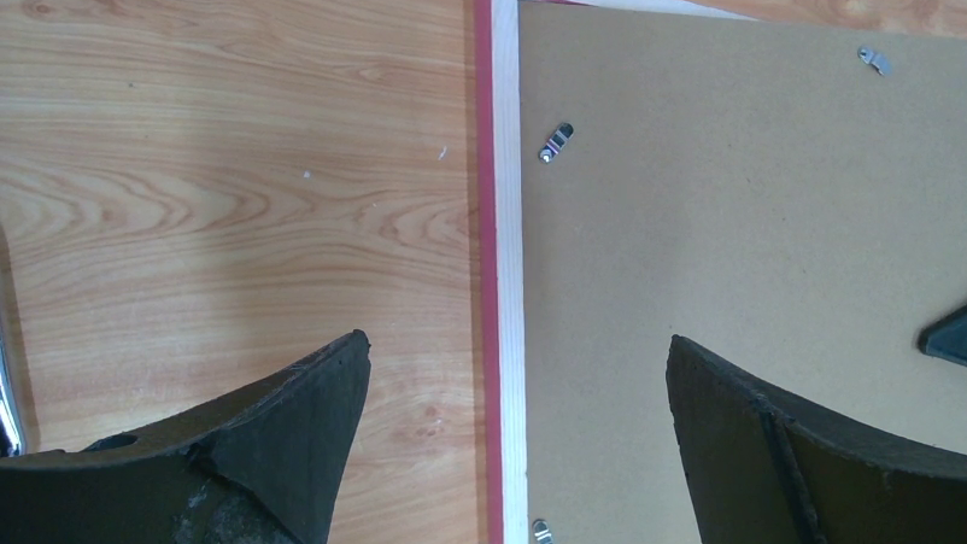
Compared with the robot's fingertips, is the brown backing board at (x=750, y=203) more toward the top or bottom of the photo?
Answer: top
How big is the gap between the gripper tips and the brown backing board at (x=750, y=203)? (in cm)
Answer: 21.8 cm
